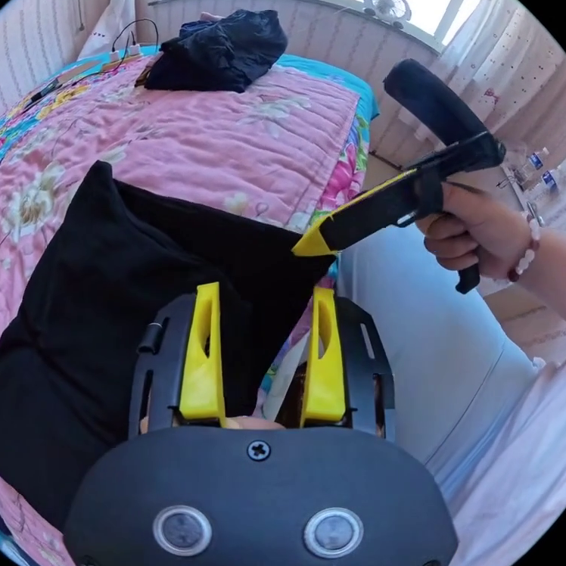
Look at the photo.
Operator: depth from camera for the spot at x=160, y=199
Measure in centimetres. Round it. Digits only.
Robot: 20
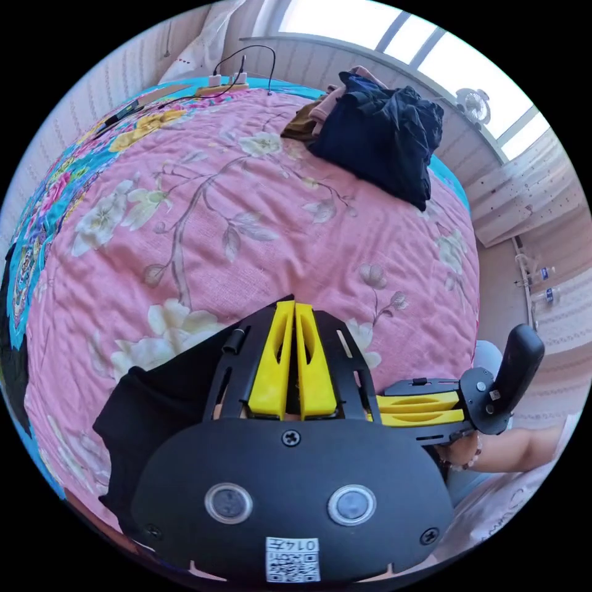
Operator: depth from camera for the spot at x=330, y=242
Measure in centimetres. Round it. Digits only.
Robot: 18
